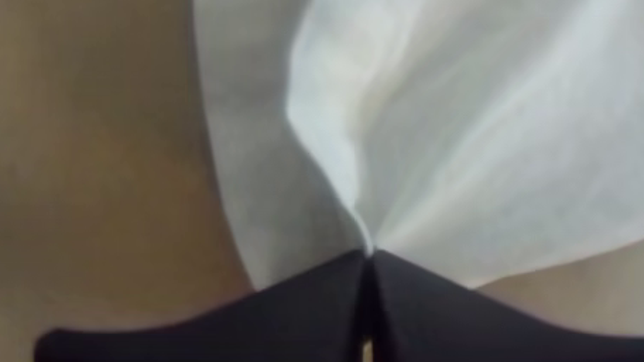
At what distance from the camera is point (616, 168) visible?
0.14m

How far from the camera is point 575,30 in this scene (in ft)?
0.44

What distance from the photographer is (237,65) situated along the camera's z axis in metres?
0.13

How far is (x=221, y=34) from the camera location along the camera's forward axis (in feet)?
0.43

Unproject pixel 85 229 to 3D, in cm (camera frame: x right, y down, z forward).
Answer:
(-6.7, 1.5, 12.6)

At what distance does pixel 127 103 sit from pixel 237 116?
0.03 meters

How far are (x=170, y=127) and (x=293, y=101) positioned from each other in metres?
0.04

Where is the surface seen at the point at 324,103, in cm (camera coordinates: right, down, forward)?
(0.0, -2.0, 12.7)

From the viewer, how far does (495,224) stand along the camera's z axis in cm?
13.2

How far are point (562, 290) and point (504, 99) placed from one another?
0.207 feet

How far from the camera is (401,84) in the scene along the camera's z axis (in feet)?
0.44

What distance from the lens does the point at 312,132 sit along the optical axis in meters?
0.13

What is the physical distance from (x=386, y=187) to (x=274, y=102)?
37 millimetres

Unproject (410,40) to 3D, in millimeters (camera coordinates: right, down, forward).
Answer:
(25, -40, 134)

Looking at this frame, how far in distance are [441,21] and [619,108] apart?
0.222ft

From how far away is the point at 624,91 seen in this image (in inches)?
5.49

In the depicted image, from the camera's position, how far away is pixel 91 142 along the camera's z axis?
0.13 metres

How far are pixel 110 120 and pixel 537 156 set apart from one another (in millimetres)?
124
